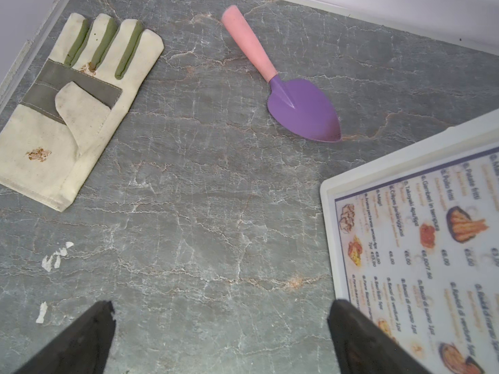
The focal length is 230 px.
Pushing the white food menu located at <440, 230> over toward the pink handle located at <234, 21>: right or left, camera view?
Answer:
left
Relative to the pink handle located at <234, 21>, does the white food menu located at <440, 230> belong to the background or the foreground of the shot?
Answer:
the foreground
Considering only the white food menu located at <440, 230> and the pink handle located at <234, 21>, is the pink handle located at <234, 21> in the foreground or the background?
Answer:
the background
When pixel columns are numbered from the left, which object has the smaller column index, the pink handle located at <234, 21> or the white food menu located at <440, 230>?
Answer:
the pink handle
